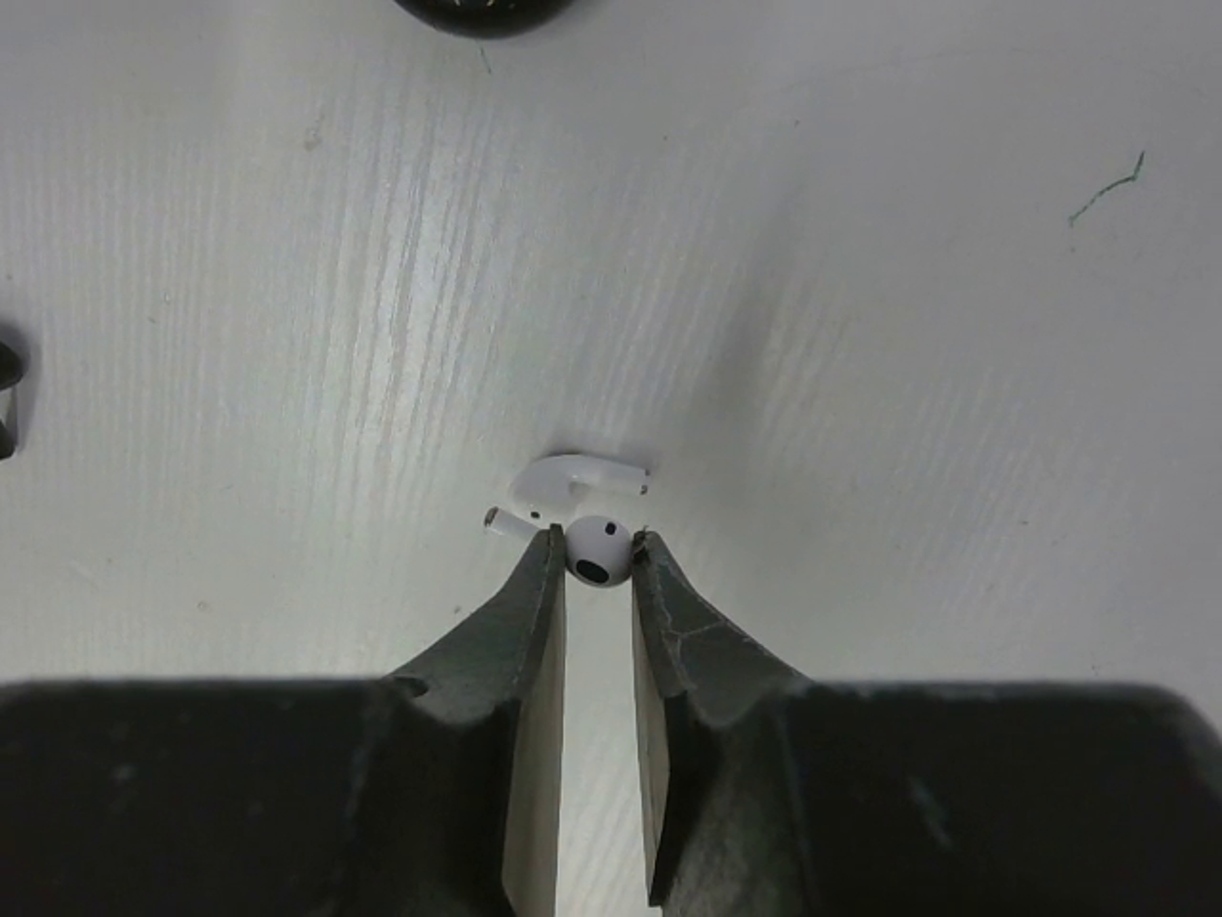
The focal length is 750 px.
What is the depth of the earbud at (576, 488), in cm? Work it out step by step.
Actual size ≈ 3.3 cm
Endpoints: (510, 488), (648, 488)
Apparent size = 648 - 510 = 138 px
Distance from the camera = focal length × actual size / apparent size = 750 × 3.3 / 138 = 17.9 cm
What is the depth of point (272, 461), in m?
0.182
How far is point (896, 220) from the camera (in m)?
0.151
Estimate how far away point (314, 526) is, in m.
0.187
